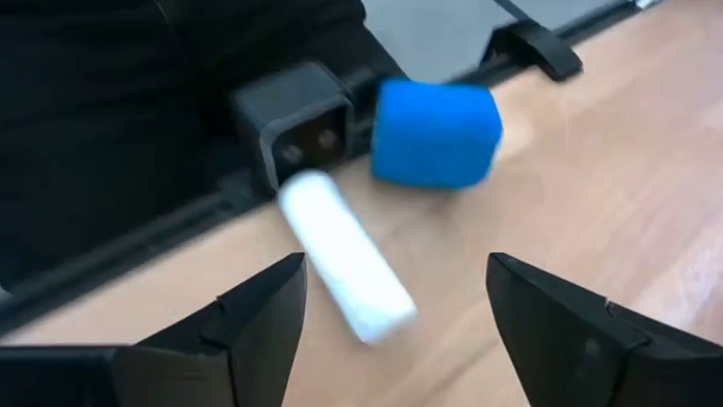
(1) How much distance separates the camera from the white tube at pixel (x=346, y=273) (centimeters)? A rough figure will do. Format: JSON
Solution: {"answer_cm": 15}
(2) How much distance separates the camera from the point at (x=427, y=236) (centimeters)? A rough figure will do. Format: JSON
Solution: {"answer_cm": 20}
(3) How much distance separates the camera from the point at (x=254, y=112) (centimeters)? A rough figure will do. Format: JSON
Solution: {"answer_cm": 16}
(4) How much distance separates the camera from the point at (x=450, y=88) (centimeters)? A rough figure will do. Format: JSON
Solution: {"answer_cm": 18}
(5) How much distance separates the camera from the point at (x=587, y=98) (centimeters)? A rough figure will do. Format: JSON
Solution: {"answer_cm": 26}
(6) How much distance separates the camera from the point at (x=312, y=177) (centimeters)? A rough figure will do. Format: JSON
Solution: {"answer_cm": 18}
